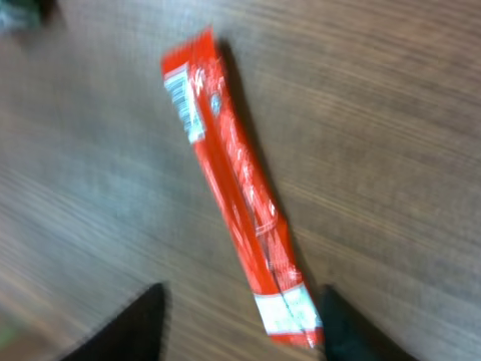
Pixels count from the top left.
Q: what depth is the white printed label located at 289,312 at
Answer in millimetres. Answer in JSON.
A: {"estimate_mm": 160}
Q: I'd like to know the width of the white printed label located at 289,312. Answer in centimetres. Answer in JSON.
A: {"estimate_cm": 2.8}
